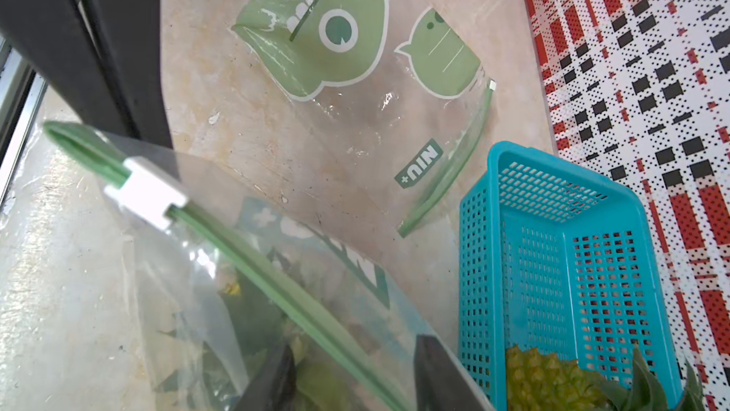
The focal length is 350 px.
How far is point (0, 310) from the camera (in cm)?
28.8
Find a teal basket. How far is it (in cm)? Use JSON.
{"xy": [560, 281], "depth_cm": 52.6}
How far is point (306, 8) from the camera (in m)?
0.39
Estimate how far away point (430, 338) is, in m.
0.09
